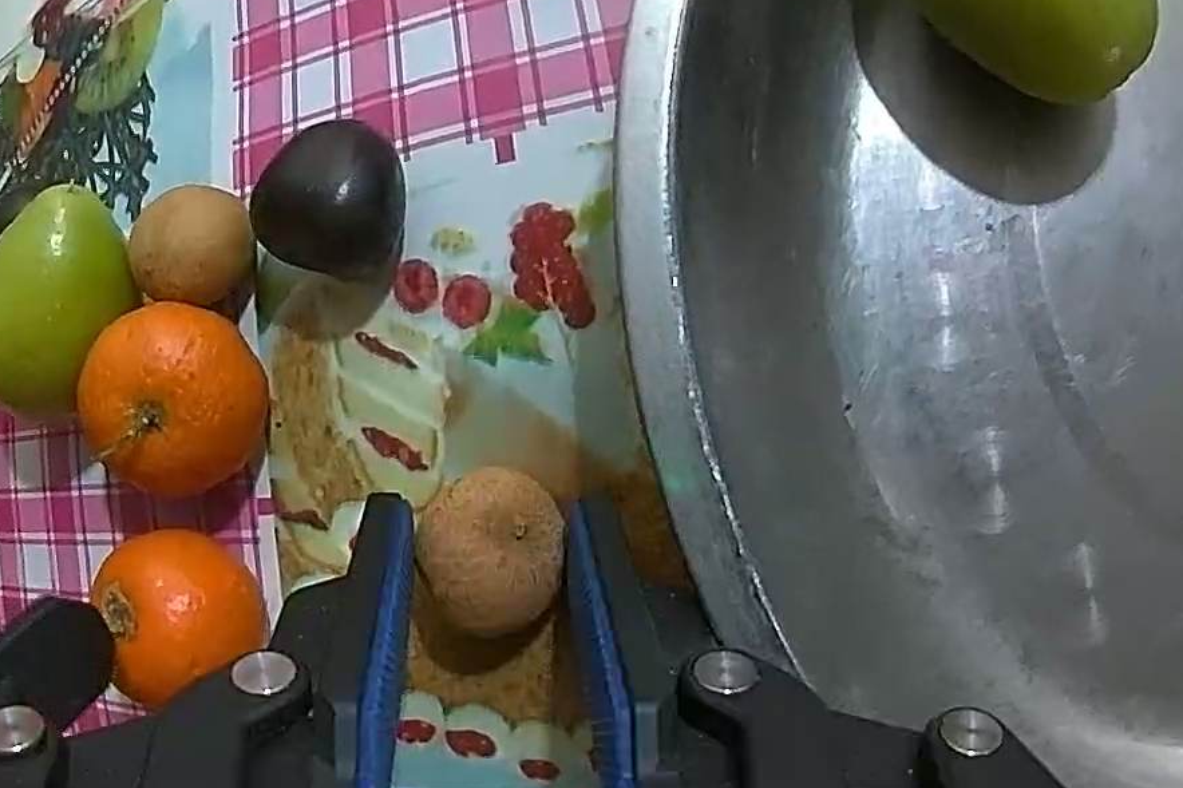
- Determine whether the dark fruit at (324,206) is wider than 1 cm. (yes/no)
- yes
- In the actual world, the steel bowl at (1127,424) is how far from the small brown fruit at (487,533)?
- 10.8 cm
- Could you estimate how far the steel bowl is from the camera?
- 10.3 cm
